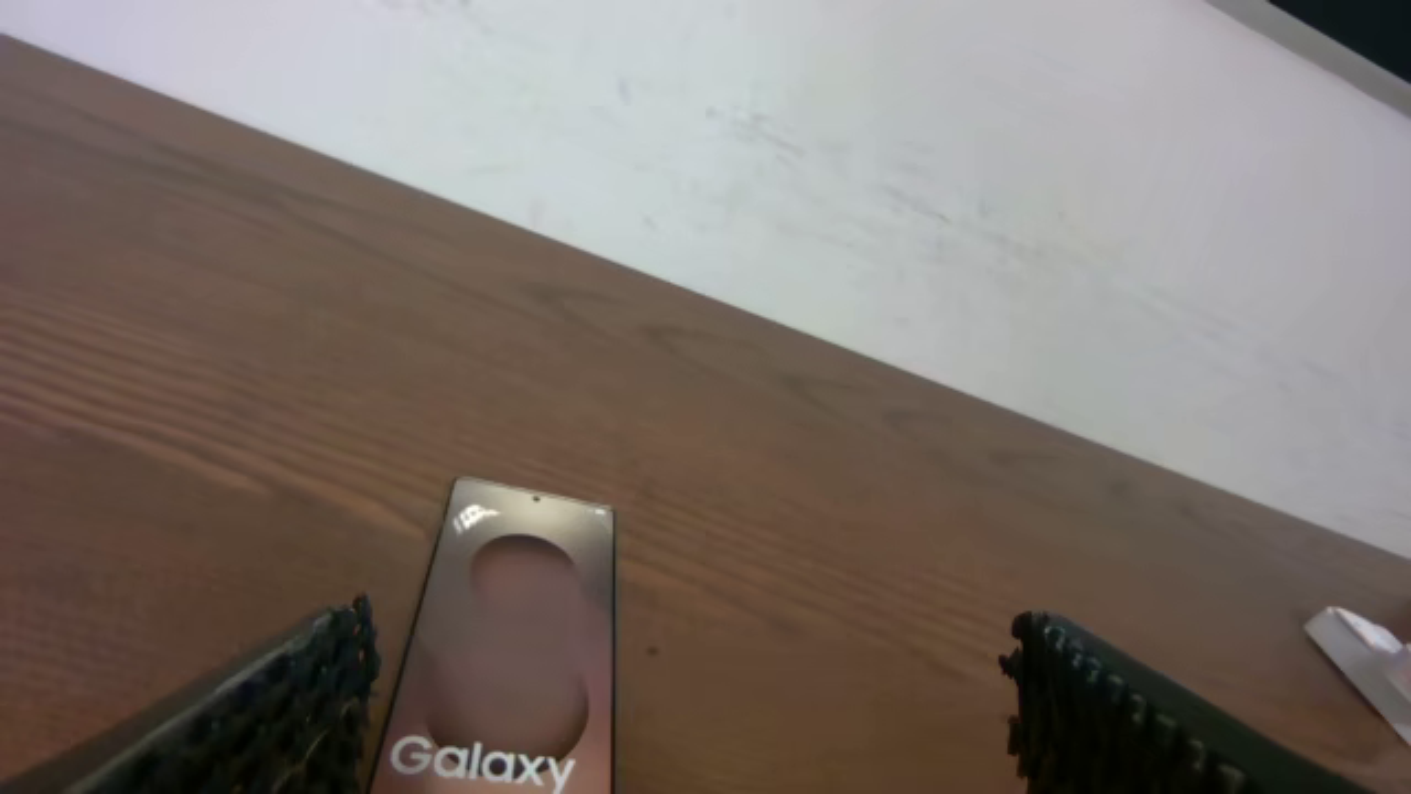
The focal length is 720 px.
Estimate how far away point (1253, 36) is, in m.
0.535
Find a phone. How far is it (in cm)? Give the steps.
Pixel: (501, 702)
Opposite edges: (411, 636), (614, 636)
Apparent span = 614 − 411 = 203 px
Real span ≈ 7.7 cm
Distance from the camera = focal length × real span ÷ apparent span = 720 × 7.7 ÷ 203 = 27.3 cm
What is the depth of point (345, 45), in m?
0.492
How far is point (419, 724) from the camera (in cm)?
23.5
